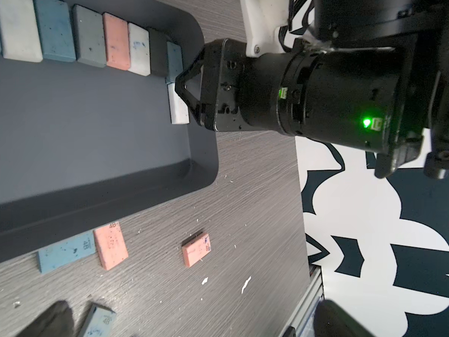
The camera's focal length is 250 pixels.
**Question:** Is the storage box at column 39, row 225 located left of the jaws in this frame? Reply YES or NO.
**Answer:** YES.

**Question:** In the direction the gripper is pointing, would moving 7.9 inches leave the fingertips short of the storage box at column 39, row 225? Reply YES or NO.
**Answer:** NO.

